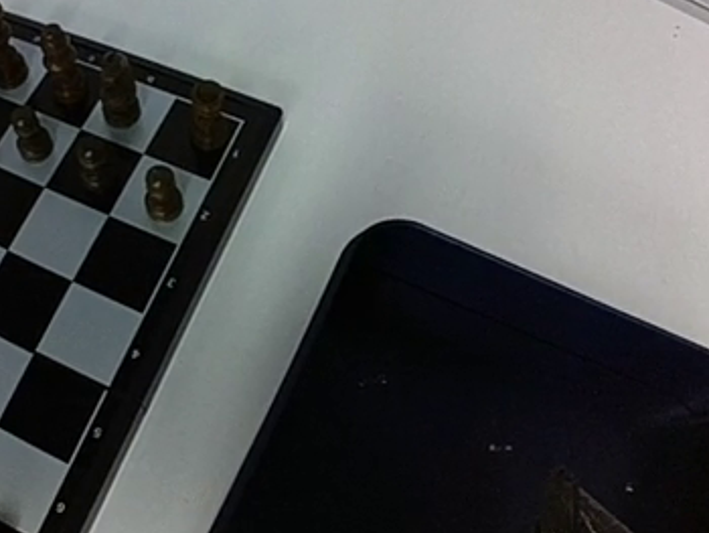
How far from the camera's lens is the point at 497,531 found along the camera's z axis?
0.865 feet

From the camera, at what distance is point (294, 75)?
32.8cm

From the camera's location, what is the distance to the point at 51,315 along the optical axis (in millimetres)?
252

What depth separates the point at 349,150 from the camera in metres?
0.317

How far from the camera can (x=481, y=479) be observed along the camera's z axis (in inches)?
10.66

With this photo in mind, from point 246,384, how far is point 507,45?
8.81 inches

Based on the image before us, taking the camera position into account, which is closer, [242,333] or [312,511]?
[312,511]

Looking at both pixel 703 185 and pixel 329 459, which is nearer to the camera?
pixel 329 459

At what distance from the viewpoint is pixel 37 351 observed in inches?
9.69

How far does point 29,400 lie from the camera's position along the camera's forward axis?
0.784 ft

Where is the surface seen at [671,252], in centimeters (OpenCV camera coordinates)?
(15.8, -0.4, 32.5)

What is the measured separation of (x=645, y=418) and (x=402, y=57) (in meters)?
0.209

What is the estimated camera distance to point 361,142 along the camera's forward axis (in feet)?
1.049

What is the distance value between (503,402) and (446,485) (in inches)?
1.65

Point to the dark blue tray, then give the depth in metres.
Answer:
(438, 414), 0.278 metres

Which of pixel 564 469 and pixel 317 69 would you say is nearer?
pixel 564 469

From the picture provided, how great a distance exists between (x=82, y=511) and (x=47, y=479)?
0.017 metres

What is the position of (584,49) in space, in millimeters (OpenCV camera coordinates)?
(132, -118, 365)
